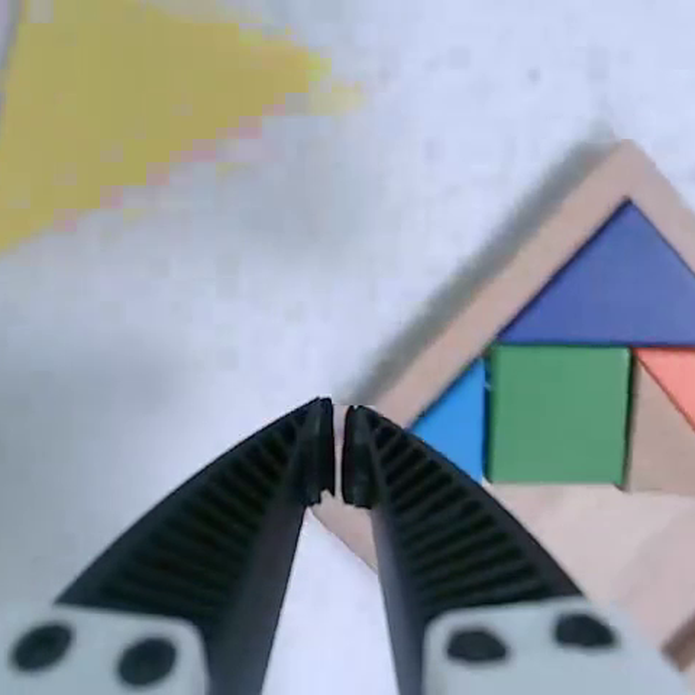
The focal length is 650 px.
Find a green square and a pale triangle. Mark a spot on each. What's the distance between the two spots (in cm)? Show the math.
Green square: pixel (558, 413), depth ≈ 16.2 cm
Pale triangle: pixel (674, 453), depth ≈ 16.9 cm
Offset across the image ≈ 3.4 cm
Depth offset = 16.9 - 16.2 = 0.7 cm
Straight-line distance = sqrt(offset across the image^2 + depth offset^2) = sqrt(3.4^2 + 0.7^2) = 3.5 cm
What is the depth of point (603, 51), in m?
0.16
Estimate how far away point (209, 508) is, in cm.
9.7
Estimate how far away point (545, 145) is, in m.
0.17
